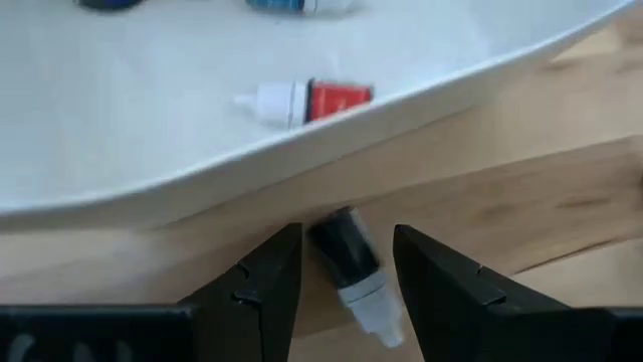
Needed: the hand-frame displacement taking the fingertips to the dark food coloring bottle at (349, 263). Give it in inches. Left 0.1in, down 0.3in and back 0.1in
